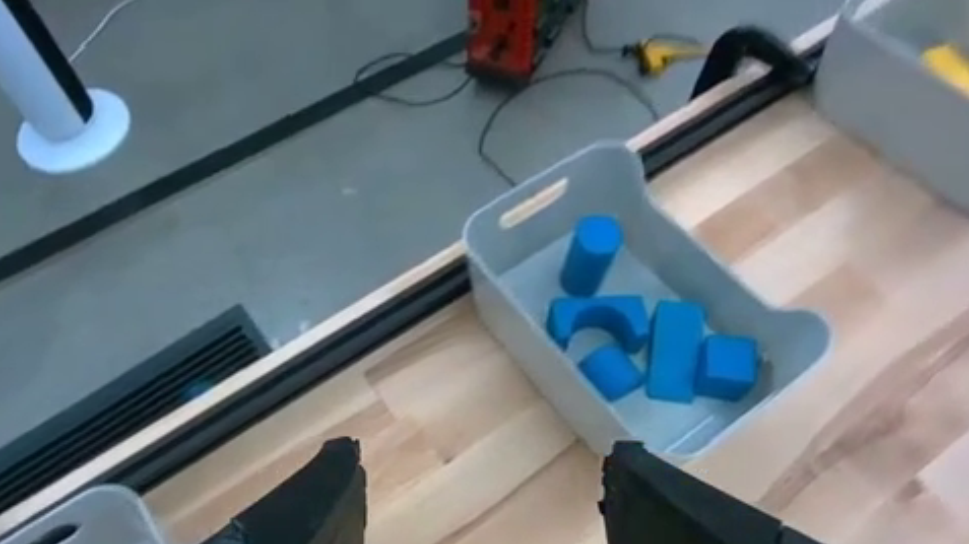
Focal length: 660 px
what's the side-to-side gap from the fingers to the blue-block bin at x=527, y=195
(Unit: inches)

Right: 2.2 in.

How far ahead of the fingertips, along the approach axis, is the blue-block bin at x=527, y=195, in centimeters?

Approximately 34.5 cm.

